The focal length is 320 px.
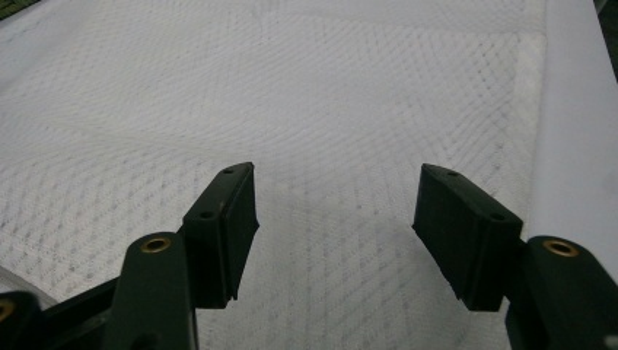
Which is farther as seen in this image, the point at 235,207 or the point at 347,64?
the point at 347,64

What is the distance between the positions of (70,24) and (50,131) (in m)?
0.133

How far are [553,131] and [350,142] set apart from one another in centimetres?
9.5

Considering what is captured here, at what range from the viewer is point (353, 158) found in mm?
148

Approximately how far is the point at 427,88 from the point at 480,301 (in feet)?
0.423

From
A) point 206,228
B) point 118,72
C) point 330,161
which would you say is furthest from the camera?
point 118,72

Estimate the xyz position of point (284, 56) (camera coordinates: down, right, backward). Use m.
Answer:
(-0.076, -0.015, -0.203)

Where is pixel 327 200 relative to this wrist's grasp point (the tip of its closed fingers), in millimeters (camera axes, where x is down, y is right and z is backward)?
(4, -1, -22)

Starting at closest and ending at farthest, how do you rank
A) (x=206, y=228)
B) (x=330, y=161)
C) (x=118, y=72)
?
(x=206, y=228)
(x=330, y=161)
(x=118, y=72)

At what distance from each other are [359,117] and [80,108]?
166 millimetres

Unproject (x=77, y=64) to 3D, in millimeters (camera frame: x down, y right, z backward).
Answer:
(-76, -160, -218)

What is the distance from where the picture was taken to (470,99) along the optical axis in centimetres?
16.5

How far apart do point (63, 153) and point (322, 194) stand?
0.133 meters

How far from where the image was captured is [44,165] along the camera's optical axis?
0.497 ft

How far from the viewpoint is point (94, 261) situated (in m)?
0.118

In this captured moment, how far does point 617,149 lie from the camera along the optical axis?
0.139 meters

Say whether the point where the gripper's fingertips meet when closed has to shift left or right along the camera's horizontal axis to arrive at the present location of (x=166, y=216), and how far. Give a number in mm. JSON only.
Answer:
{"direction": "left", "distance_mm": 63}

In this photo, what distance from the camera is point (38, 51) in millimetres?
233

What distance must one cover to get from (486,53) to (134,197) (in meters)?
0.204

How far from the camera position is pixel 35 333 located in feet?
0.170

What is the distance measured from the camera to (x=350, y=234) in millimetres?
125

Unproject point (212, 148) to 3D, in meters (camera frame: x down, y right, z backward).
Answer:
(-0.013, -0.049, -0.160)

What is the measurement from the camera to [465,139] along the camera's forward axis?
0.150 metres

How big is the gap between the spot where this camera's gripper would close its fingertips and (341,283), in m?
0.033

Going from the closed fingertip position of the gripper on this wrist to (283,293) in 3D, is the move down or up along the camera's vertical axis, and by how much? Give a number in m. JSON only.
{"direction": "down", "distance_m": 0.037}

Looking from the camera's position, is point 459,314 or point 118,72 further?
point 118,72
